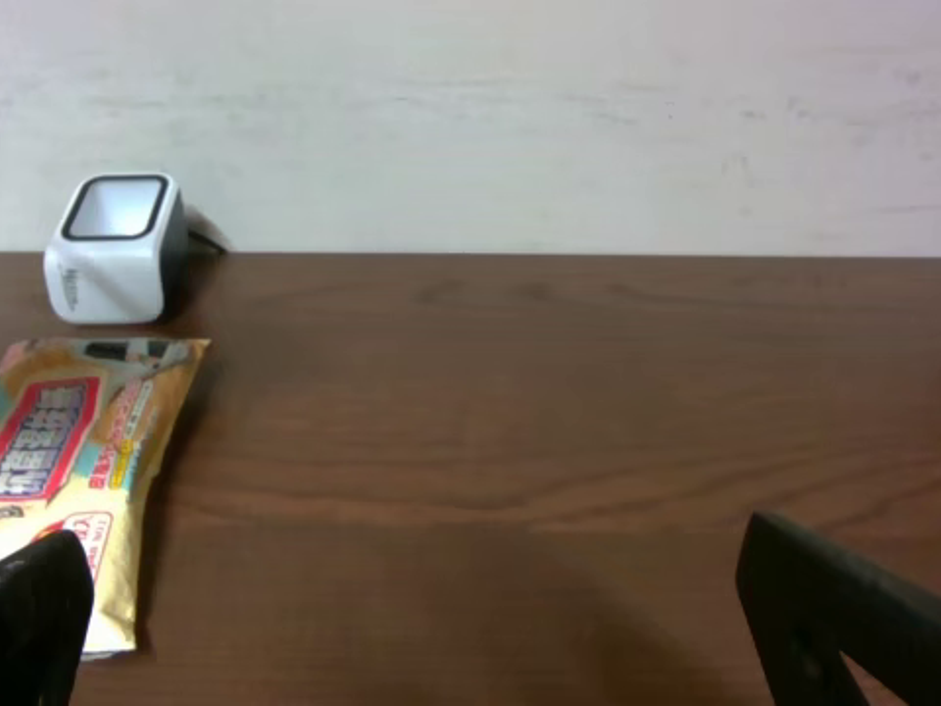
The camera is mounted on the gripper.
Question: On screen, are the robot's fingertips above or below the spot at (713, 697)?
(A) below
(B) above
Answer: (B)

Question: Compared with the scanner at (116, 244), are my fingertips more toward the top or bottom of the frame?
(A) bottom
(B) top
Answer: (A)

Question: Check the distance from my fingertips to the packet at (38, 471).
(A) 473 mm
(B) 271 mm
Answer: (B)

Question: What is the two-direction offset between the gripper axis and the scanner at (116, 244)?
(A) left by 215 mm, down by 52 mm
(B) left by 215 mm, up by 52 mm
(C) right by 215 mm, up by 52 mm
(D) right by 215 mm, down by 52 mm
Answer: (A)

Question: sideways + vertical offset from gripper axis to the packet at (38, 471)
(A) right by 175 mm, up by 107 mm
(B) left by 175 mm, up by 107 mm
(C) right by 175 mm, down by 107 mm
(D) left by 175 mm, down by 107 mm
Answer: (D)

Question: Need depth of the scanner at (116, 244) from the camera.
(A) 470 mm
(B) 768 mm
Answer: (A)

